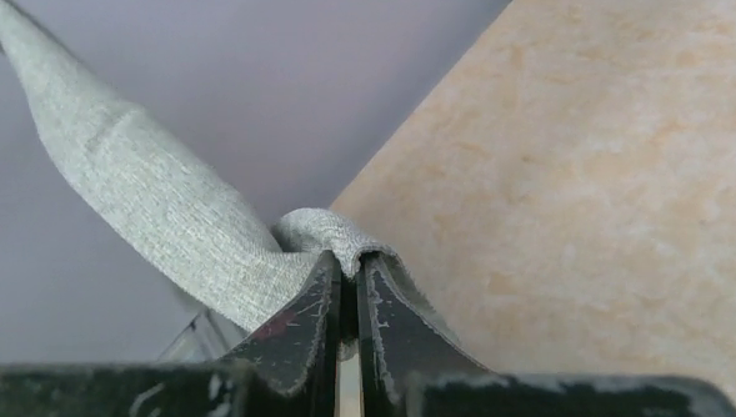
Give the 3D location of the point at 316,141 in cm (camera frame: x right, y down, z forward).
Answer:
(-8.0, -10.5, 84.3)

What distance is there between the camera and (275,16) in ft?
2.40

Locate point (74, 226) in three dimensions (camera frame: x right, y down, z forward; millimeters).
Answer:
(-384, 23, 704)

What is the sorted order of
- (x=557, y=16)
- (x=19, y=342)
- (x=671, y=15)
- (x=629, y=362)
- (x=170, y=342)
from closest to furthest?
(x=629, y=362) < (x=671, y=15) < (x=19, y=342) < (x=557, y=16) < (x=170, y=342)

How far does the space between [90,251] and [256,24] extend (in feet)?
1.25

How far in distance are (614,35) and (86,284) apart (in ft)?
2.59

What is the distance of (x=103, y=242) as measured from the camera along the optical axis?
2.401 feet

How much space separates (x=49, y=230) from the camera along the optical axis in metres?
0.69

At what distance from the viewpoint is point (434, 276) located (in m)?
0.64

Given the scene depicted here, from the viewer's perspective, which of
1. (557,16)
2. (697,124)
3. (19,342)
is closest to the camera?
(697,124)

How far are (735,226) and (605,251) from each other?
0.11m

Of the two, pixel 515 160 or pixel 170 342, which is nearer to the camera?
pixel 515 160

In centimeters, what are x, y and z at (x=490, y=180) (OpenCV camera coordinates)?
(15.4, -3.6, 67.9)

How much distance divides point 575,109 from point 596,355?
0.32 meters

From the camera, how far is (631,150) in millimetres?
589

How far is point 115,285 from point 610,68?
0.73 meters

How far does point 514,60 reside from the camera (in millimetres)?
787

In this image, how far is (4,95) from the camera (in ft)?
1.99

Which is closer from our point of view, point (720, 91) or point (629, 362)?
point (629, 362)

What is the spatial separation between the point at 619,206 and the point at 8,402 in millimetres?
599

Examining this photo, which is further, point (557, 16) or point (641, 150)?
point (557, 16)

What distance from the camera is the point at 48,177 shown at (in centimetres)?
66.4

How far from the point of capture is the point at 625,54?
67.4 centimetres
